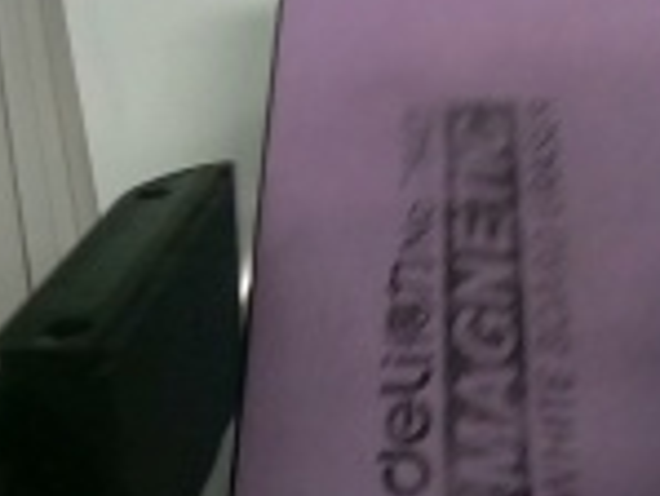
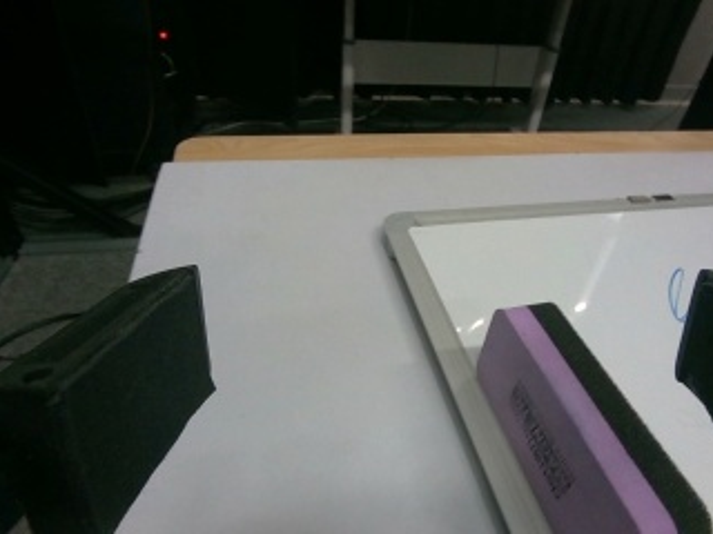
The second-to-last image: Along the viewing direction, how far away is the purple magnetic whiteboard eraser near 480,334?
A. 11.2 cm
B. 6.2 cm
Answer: A
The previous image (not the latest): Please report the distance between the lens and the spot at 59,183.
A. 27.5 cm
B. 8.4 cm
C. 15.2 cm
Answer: C
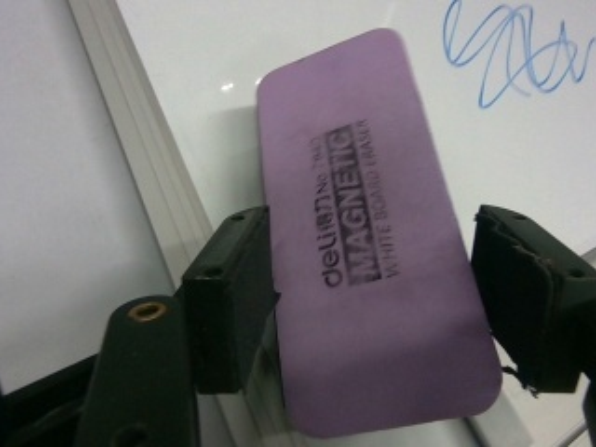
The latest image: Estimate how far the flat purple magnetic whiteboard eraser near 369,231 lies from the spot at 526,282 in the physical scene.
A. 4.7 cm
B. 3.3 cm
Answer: B
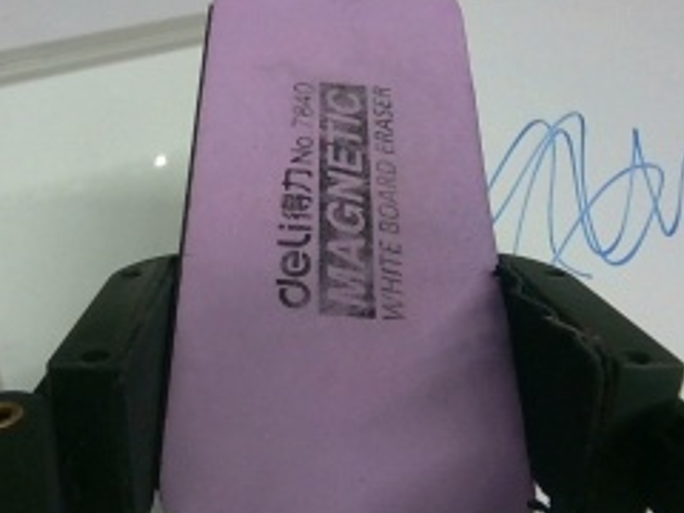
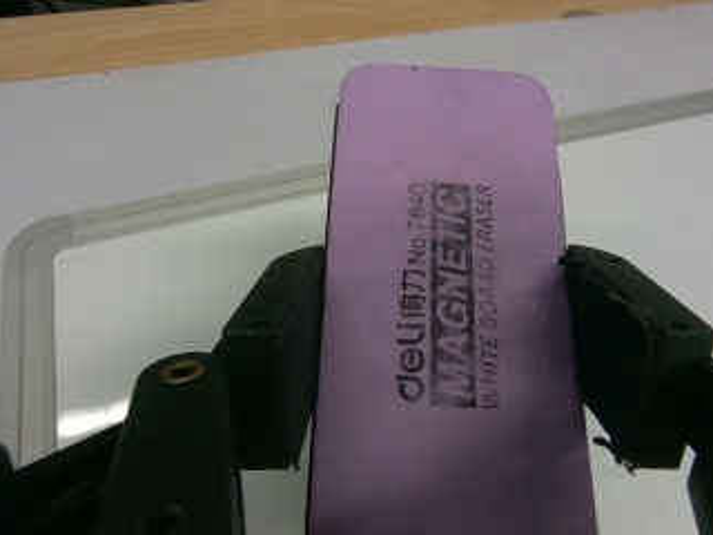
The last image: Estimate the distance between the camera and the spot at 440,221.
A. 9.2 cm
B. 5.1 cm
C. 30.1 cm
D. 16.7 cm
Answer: A
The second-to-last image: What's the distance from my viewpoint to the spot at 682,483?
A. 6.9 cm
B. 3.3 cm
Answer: A
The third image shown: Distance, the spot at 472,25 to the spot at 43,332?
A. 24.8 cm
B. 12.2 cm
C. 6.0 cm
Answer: A
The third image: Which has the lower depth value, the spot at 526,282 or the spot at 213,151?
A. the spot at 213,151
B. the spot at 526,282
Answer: B
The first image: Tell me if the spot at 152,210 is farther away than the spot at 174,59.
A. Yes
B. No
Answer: B
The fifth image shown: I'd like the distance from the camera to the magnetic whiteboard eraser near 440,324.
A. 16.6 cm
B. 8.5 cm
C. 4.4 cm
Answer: B
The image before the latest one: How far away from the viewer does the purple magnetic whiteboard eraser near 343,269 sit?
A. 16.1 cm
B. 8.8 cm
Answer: B
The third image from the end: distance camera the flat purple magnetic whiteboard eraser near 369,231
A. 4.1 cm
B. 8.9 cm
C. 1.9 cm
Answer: B
